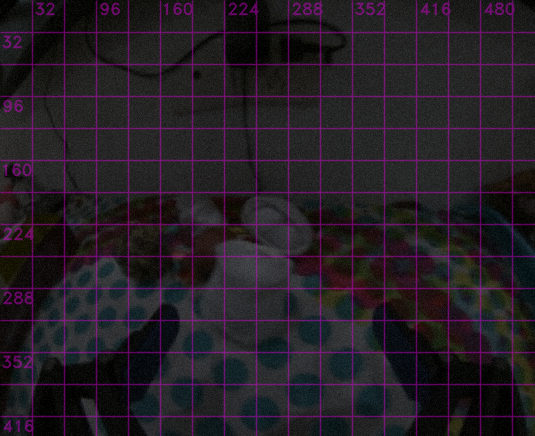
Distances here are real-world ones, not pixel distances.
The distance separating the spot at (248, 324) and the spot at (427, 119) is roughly 257 mm.
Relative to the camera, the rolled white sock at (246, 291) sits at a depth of 116 mm.
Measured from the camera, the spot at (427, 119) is 191 mm away.
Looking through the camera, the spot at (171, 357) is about 138 mm away.
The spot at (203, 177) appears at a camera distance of 298 mm.
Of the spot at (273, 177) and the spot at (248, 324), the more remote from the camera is the spot at (273, 177).
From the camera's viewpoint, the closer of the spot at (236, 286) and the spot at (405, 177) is the spot at (236, 286).
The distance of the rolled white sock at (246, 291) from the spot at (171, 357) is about 89 mm.
